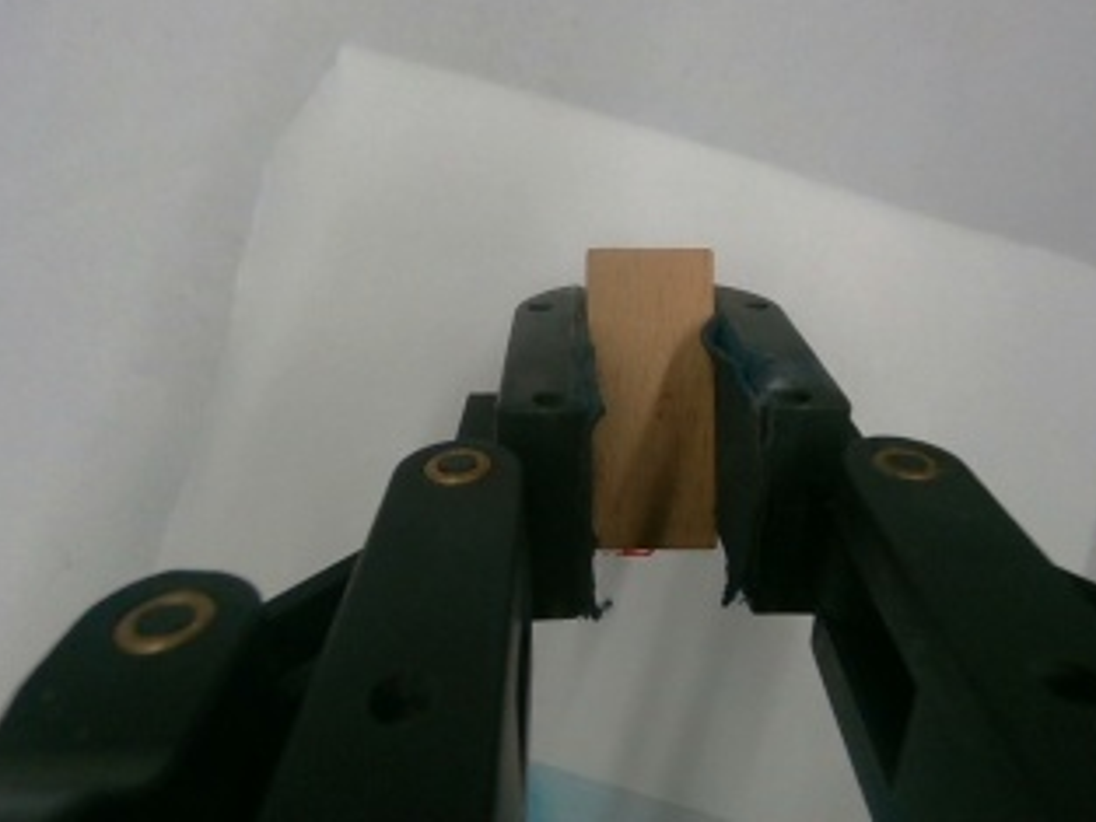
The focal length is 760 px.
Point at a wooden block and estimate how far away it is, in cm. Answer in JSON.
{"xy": [649, 288], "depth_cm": 10.1}
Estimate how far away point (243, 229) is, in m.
0.133
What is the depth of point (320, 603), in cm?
7.2
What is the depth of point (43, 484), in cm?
12.8
